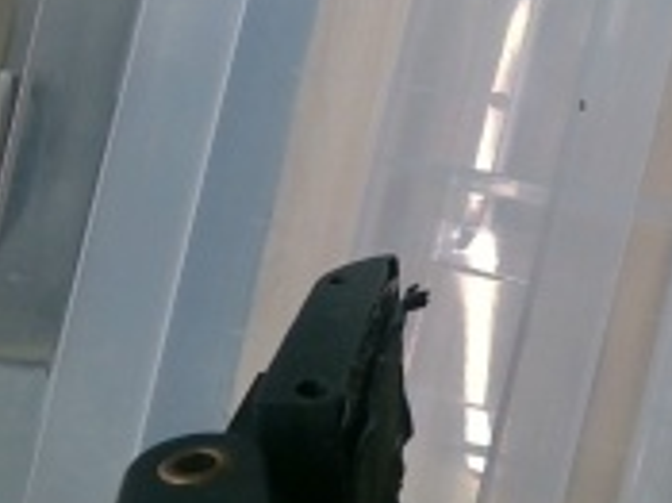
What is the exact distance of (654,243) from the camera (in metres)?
0.30

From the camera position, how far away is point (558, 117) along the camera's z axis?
0.34 metres

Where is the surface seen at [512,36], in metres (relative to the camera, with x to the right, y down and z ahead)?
(0.077, -0.093, 0.356)

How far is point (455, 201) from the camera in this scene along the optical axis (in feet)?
1.20

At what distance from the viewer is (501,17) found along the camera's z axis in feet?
1.19

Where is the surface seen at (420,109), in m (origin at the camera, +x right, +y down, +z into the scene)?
(0.040, -0.066, 0.387)

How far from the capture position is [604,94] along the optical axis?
0.32 meters

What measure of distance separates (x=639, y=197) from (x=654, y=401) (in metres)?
0.08

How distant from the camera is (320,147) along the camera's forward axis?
0.43 meters

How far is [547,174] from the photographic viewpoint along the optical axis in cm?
33.5

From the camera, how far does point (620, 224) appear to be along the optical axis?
12.16 inches

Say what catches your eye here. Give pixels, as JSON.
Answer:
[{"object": "clear rib", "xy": [562, 201]}]

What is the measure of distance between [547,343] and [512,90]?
11.0 centimetres
